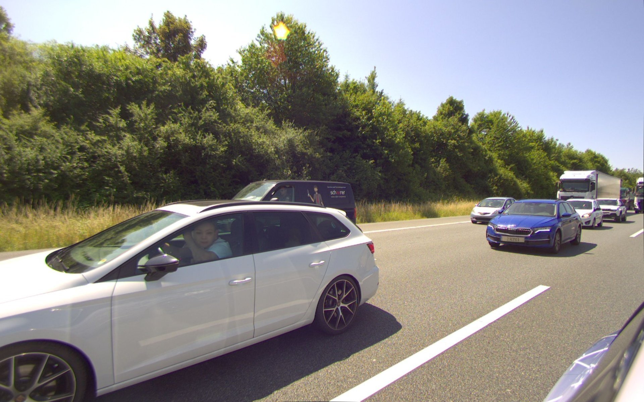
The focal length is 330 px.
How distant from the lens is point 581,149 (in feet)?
261

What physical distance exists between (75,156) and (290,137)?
10.1m

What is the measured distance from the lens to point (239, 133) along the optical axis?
18.6 metres

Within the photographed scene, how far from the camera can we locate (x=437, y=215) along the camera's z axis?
24071mm

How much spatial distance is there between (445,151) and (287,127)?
2384 centimetres

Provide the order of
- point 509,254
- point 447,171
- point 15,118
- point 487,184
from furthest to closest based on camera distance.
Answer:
point 487,184, point 447,171, point 15,118, point 509,254

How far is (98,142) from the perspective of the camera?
607 inches

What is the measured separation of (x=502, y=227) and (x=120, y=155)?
585 inches

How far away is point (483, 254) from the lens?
28.3 feet

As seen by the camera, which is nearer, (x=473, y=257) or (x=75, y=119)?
(x=473, y=257)

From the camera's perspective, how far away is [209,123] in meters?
17.5

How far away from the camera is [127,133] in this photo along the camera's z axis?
1524cm

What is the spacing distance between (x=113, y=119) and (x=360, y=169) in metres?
15.2

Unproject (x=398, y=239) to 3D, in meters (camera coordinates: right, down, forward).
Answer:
(2.80, 1.41, 11.51)

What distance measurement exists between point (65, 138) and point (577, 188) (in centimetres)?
3734

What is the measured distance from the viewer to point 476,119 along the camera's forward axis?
57238 millimetres

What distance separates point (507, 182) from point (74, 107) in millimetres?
44886

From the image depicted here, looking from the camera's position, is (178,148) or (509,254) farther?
(178,148)

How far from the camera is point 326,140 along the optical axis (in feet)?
78.6

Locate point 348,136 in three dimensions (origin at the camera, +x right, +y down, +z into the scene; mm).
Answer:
(2623, -4898, 28121)

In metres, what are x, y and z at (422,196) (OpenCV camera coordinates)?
(9.59, -0.07, 30.53)

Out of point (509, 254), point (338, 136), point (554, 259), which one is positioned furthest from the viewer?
point (338, 136)

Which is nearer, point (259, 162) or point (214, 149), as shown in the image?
point (214, 149)
